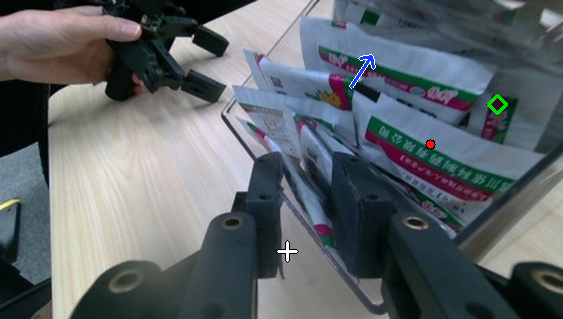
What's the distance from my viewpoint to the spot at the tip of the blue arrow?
about 3.7 inches
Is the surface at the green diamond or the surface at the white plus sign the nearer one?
the surface at the green diamond
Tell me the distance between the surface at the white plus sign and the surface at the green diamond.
about 5.5 inches
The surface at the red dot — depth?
about 3.7 inches
